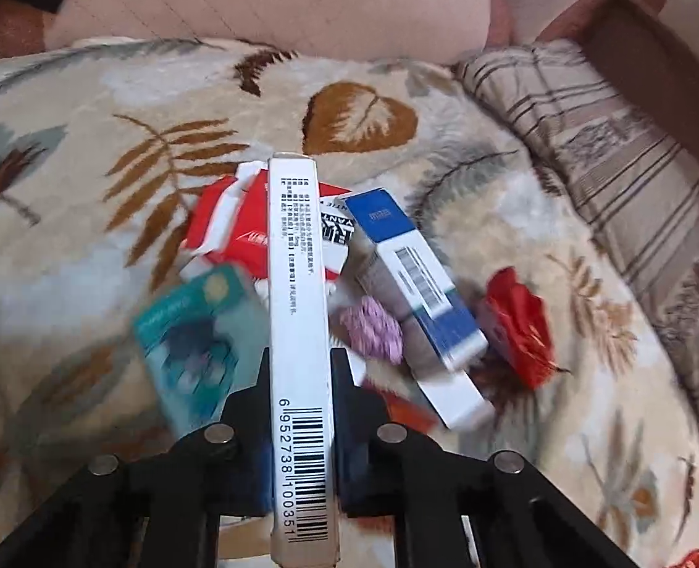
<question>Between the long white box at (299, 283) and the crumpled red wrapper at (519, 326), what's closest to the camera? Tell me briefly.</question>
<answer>Pretty sure it's the long white box.</answer>
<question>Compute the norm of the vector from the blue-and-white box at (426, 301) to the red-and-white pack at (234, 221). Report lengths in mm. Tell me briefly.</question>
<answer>Around 106 millimeters, point to point.</answer>
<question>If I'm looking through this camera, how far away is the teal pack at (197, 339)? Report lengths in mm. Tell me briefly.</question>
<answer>136 millimeters, roughly.</answer>
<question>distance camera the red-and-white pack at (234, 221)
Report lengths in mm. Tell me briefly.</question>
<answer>Somewhere near 185 millimeters.</answer>
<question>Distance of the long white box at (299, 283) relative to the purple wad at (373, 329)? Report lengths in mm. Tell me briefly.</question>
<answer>Approximately 105 millimeters.</answer>
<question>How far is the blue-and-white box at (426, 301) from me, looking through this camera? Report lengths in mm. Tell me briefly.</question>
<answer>193 millimeters.</answer>
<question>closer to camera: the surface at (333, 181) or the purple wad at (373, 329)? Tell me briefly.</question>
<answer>Looks like the purple wad at (373, 329).</answer>
